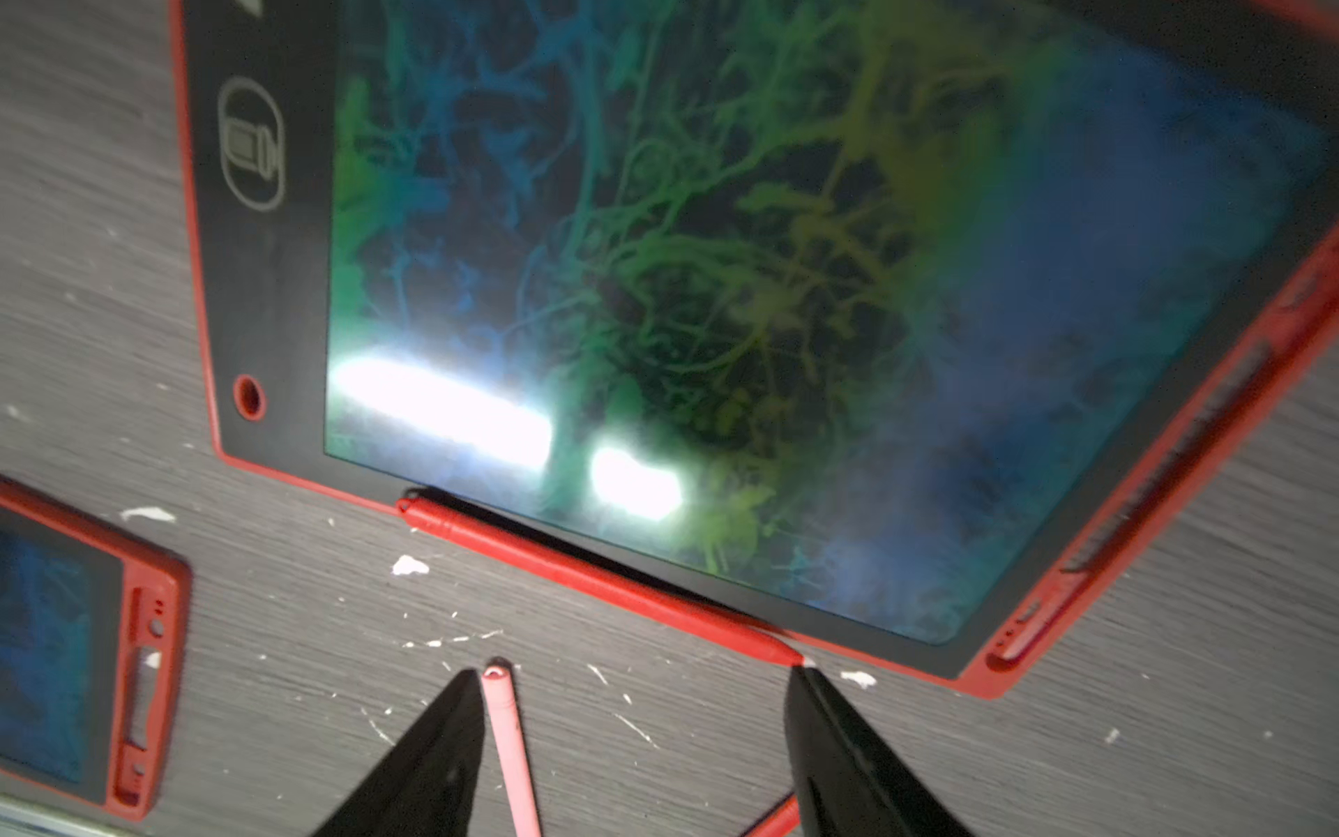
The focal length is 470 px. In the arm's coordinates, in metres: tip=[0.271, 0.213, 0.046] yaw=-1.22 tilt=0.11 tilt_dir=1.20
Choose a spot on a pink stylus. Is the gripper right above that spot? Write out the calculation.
Pink stylus: at (499, 695)
Where the gripper would land: (667, 573)
Error right in the image ≈ -0.053 m
Error up in the image ≈ -0.049 m
Image right, in the arm's axes = (cos(yaw), sin(yaw)) = (cos(-1.22), sin(-1.22)) = (0.344, -0.939)
Image up, in the arm's axes = (-sin(yaw), cos(yaw)) = (0.939, 0.344)
Move = error right × image right + error up × image up = -0.053 × (0.344, -0.939) + (-0.049) × (0.939, 0.344) = (-0.064, 0.033) m
Goal = tip + move = (0.271, 0.213) + (-0.064, 0.033) = (0.207, 0.246) m
Distance to move = √((-0.064)² + 0.033²) = 0.072 m
Lined up (within 0.02 m)? 0.072 ≥ 0.02, so no
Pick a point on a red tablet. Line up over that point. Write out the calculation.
Red tablet: at (806, 312)
Where the gripper would land: (667, 573)
Error right in the image ≈ 0.027 m
Error up in the image ≈ 0.067 m
Image right, in the arm's axes = (cos(yaw), sin(yaw)) = (cos(-1.22), sin(-1.22)) = (0.344, -0.939)
Image up, in the arm's axes = (-sin(yaw), cos(yaw)) = (0.939, 0.344)
Move = error right × image right + error up × image up = 0.027 × (0.344, -0.939) + 0.067 × (0.939, 0.344) = (0.072, -0.002) m
Goal = tip + move = (0.271, 0.213) + (0.072, -0.002) = (0.343, 0.211) m
Distance to move = √(0.072² + (-0.002)²) = 0.072 m
Lined up before moving (within 0.02 m)? 0.072 ≥ 0.02, so no
